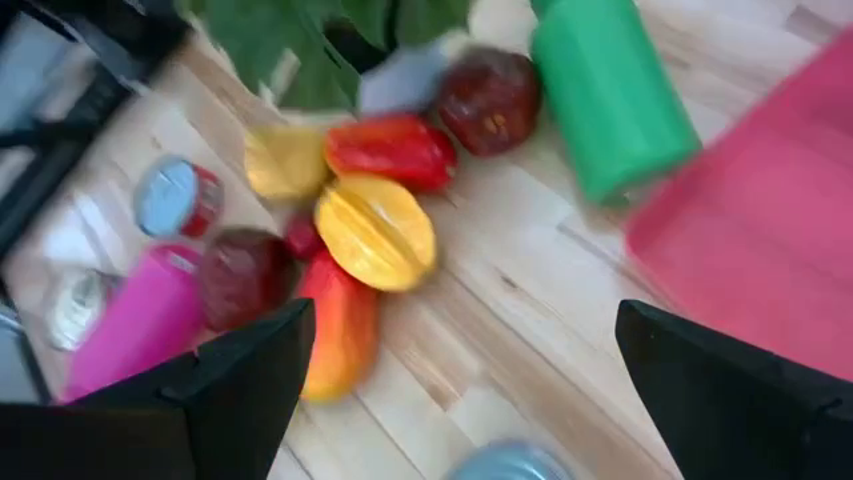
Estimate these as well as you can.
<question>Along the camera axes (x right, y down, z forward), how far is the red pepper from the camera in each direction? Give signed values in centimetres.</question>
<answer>-2.5, -6.9, 32.8</answer>
